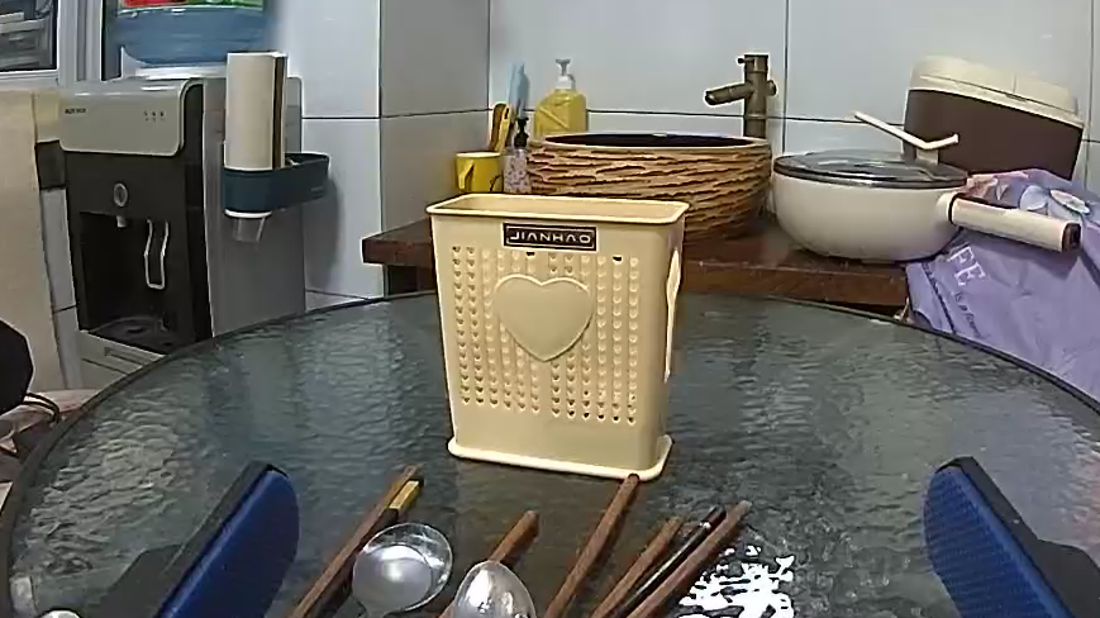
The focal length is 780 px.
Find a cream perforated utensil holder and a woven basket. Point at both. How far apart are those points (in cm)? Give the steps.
Cream perforated utensil holder: pixel (553, 291), depth ≈ 42.9 cm
Woven basket: pixel (708, 171), depth ≈ 107.3 cm
Difference in the image plane ≈ 20.9 cm
Depth difference = 107.3 − 42.9 = 64.4 cm
Distance = √(difference in the image plane² + depth difference²) = √(20.9² + 64.4²) = 67.7 cm
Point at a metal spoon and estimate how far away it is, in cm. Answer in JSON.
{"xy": [490, 612], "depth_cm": 28.4}
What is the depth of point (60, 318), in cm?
108.1
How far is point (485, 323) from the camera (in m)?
0.45
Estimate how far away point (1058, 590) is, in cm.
7.8
